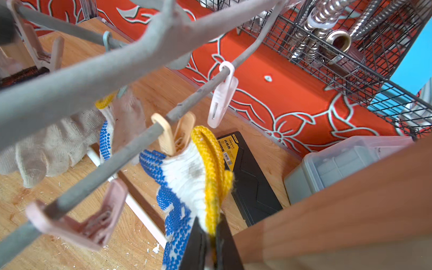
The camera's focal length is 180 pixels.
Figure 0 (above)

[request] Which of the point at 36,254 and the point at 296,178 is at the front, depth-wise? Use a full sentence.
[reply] Weighing the point at 36,254 against the point at 296,178 for camera distance, the nearer is the point at 36,254.
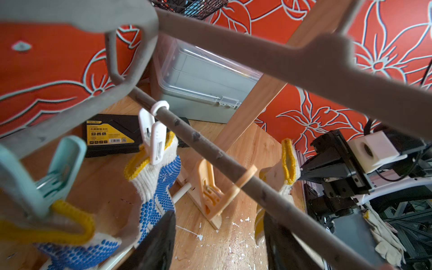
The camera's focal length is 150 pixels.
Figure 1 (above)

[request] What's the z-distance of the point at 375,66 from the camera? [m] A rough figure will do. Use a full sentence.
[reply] Relative to the camera, the point at 375,66 sits at a depth of 0.55m.
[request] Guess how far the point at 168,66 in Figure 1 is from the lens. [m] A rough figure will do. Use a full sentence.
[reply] The point at 168,66 in Figure 1 lies at roughly 0.35m from the camera.
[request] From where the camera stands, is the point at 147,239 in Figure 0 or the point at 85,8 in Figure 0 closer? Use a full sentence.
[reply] Measured from the camera, the closer of the point at 147,239 in Figure 0 and the point at 85,8 in Figure 0 is the point at 147,239 in Figure 0.
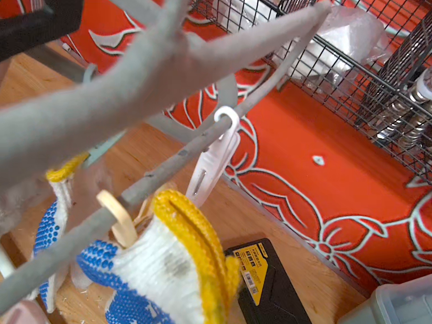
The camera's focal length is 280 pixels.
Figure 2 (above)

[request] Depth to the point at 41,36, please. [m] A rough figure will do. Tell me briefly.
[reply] The point at 41,36 lies at roughly 0.12m from the camera.
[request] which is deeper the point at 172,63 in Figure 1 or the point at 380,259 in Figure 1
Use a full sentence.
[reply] Measured from the camera, the farther of the point at 172,63 in Figure 1 and the point at 380,259 in Figure 1 is the point at 380,259 in Figure 1.
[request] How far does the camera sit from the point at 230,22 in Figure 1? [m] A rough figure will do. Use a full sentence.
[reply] The range from the camera to the point at 230,22 in Figure 1 is 0.62m.
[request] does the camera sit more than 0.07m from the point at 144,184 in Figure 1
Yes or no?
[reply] Yes
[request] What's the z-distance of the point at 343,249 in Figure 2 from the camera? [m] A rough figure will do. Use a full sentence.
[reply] The point at 343,249 in Figure 2 is at a depth of 0.51m.
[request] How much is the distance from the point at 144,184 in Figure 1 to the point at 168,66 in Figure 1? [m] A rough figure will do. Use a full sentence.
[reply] The Euclidean distance from the point at 144,184 in Figure 1 to the point at 168,66 in Figure 1 measures 0.26m.
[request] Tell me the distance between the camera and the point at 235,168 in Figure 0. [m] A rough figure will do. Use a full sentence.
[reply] The scene depth at the point at 235,168 in Figure 0 is 0.42m.
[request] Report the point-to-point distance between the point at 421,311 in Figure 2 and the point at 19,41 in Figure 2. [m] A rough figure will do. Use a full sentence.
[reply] Taking depth into account, the point at 421,311 in Figure 2 and the point at 19,41 in Figure 2 are 0.44m apart.
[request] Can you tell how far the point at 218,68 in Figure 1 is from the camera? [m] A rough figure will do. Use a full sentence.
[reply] The picture puts the point at 218,68 in Figure 1 at a depth of 0.39m.
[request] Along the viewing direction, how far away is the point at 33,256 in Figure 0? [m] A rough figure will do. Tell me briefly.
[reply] The point at 33,256 in Figure 0 sits 0.28m from the camera.
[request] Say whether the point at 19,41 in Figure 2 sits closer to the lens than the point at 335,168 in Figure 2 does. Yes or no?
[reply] Yes
